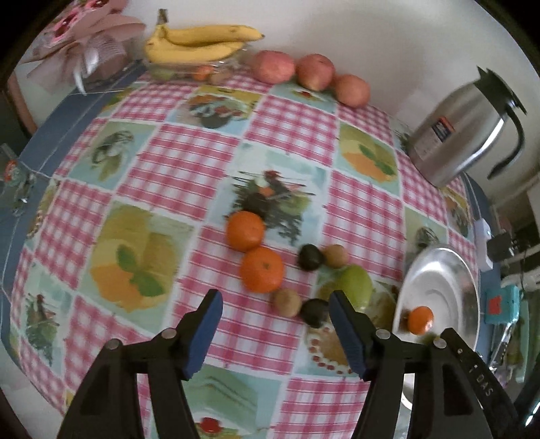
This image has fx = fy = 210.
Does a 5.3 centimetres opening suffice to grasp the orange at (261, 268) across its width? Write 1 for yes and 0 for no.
1

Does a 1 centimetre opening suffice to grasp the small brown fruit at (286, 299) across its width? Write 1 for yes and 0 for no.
0

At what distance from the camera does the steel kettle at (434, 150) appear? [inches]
~10.1 inches

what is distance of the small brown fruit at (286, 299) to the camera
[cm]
~17.3 centimetres

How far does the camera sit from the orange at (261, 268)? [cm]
~16.4 centimetres

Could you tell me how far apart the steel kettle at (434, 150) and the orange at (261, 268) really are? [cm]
~35.1 centimetres

